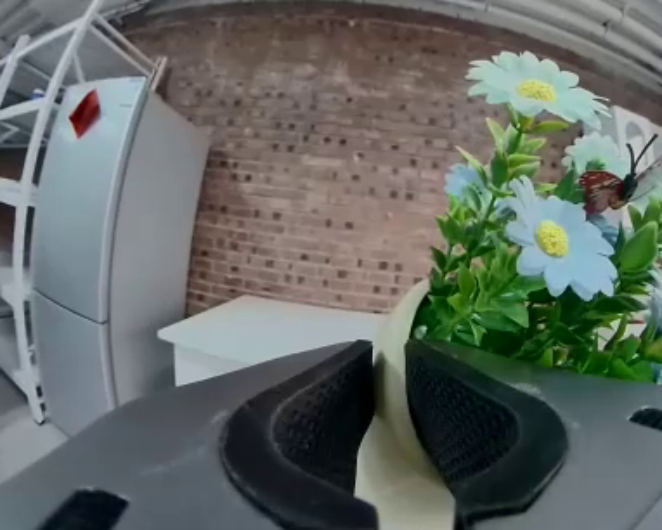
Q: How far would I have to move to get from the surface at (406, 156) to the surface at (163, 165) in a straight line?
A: I get 1.080 m.
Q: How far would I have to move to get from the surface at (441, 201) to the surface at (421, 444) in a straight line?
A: I get 1.241 m.
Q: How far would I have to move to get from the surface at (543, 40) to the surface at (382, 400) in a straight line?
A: I get 2.130 m.
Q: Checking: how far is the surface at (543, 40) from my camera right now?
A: About 0.940 m from the camera.
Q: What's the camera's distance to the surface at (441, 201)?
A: Approximately 1.166 m.
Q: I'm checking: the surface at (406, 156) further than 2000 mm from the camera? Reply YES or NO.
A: NO
